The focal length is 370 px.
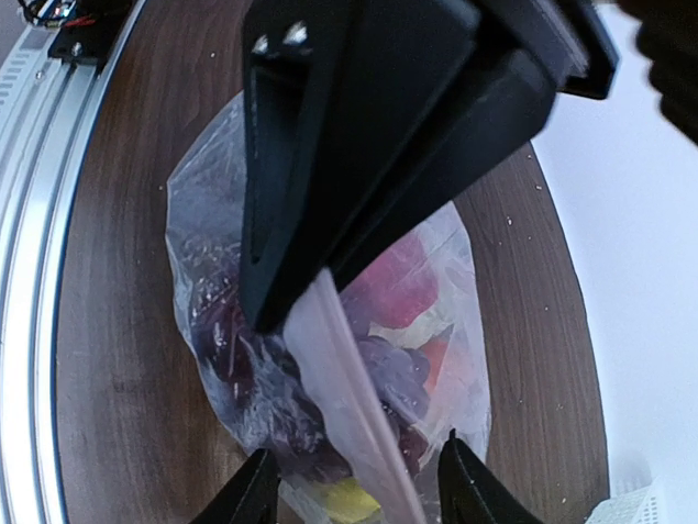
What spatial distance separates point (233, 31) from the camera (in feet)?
1.256

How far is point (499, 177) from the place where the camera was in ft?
1.774

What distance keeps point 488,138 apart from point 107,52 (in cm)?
39.5

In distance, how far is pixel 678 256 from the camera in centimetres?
42.3

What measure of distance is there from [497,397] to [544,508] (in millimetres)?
183

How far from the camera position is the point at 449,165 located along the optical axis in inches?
2.45

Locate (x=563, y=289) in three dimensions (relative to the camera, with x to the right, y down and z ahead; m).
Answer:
(0.341, 0.044, 0.526)

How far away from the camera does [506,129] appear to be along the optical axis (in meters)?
0.060

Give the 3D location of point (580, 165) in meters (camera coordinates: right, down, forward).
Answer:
(0.430, -0.179, 0.584)

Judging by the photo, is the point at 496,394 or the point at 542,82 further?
the point at 496,394

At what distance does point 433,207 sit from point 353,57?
0.034 metres

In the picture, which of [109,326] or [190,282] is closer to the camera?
[190,282]

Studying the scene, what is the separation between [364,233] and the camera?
0.226ft

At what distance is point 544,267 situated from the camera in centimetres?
51.8

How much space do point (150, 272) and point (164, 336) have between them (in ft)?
0.163

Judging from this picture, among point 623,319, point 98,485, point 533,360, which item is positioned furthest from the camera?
point 623,319

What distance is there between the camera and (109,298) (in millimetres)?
232

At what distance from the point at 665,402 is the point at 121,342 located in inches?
27.86

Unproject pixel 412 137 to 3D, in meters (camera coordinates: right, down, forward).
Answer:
(0.011, -0.021, 0.060)

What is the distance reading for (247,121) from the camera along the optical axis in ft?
0.276

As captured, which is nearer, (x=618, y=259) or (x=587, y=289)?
(x=618, y=259)

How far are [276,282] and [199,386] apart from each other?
0.214 metres

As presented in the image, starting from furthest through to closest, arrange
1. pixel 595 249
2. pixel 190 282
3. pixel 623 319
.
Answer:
pixel 595 249, pixel 623 319, pixel 190 282
